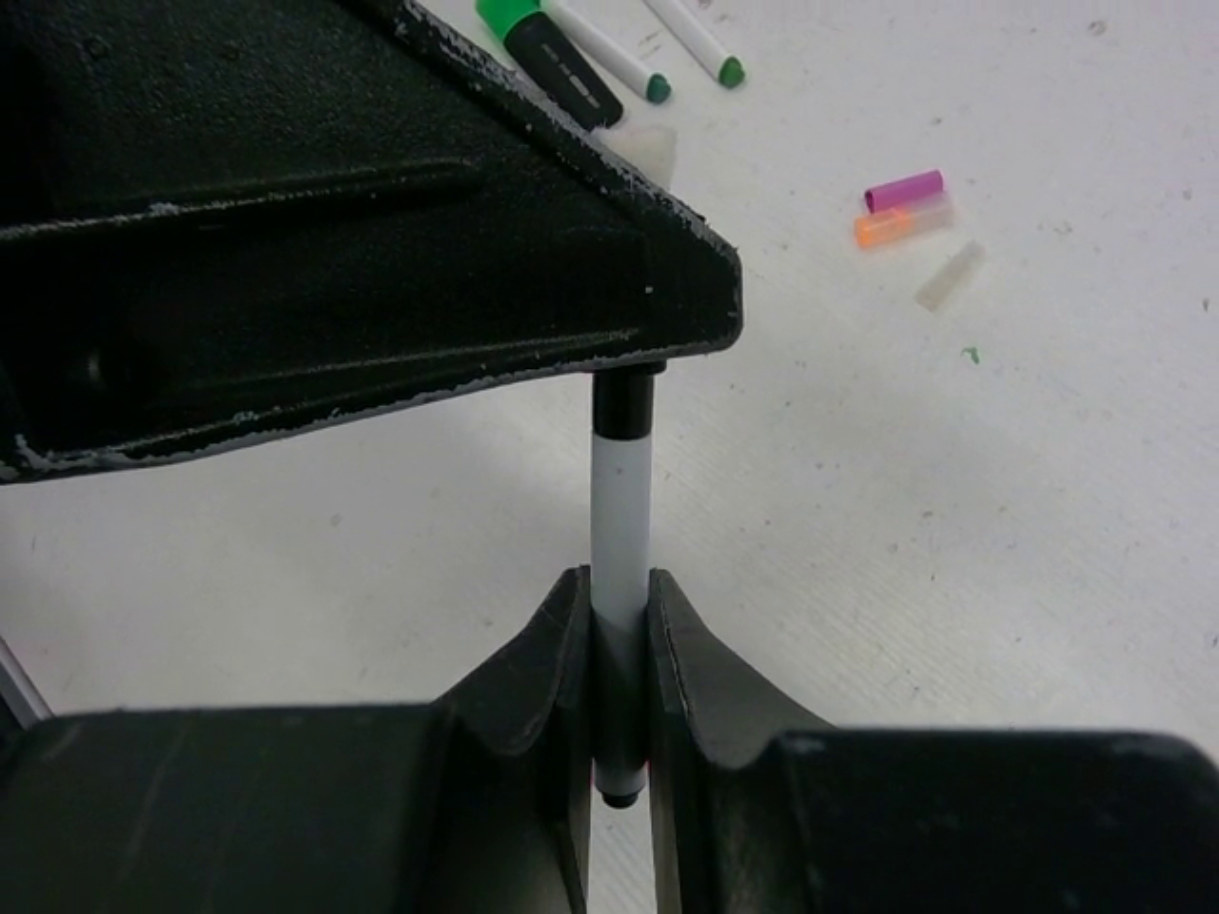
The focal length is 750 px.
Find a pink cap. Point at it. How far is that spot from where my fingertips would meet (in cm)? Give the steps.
Where the fingertips would meet: pixel (617, 559), depth ≈ 14.9 cm
Pink cap: pixel (903, 191), depth ≈ 31.6 cm
Ahead = object depth − fingertip depth = 31.6 − 14.9 = 16.7 cm
Right of the fingertips ≈ 12.0 cm
Down from the fingertips ≈ -13.6 cm
Total distance = √(ahead² + right² + down²) = √(16.7² + 12.0² + (-13.6)²) = 24.7 cm
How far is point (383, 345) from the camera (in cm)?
8.4
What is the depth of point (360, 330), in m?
0.083
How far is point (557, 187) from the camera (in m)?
0.082
